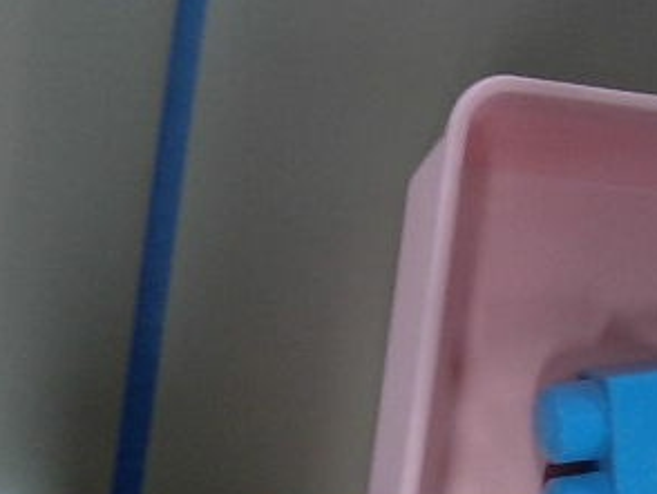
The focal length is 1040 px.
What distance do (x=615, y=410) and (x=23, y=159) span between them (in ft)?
0.69

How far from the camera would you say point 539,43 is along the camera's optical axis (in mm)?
366

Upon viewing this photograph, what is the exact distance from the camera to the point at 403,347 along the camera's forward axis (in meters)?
0.30

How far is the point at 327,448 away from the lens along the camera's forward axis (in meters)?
0.35

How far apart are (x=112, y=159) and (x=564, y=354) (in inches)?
6.64

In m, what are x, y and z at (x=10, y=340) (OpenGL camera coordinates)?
(-0.104, -0.031, -0.346)

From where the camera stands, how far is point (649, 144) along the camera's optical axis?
0.30 m

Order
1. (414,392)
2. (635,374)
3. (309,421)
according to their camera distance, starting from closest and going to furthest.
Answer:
1. (414,392)
2. (635,374)
3. (309,421)

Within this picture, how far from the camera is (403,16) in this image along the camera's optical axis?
36.2 cm

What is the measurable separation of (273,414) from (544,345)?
0.320 ft

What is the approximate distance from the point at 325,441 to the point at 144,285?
81 millimetres

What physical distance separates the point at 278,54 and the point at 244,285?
0.08 meters

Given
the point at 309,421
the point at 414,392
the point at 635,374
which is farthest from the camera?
the point at 309,421

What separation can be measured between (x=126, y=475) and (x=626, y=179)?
0.647 feet

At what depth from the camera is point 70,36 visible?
351mm

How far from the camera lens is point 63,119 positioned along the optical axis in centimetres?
35.0

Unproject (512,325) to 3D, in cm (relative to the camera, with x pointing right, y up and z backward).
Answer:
(6.5, -2.7, -35.9)

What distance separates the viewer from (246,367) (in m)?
0.35

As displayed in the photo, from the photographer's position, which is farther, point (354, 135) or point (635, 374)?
point (354, 135)

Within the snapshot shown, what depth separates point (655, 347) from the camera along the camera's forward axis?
36.5 cm

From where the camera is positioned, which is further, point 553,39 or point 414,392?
point 553,39

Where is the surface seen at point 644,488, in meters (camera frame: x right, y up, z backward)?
(0.103, -0.078, -0.327)

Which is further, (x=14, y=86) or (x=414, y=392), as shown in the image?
(x=14, y=86)
